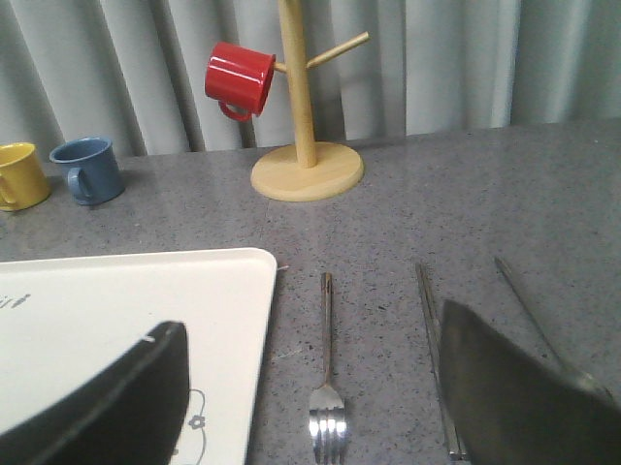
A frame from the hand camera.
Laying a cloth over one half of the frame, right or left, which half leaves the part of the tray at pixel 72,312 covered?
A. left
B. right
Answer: A.
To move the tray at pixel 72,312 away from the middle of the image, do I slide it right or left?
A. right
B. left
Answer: B.
